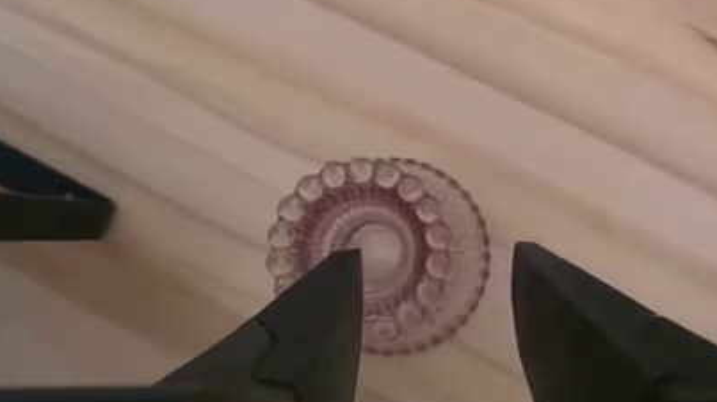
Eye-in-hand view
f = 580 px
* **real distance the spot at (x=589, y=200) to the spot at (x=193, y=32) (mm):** 166
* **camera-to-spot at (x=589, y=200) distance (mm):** 205
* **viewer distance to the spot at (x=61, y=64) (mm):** 237
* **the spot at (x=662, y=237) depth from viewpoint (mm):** 200
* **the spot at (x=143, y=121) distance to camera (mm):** 230
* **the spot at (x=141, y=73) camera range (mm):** 232
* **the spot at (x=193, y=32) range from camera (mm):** 231
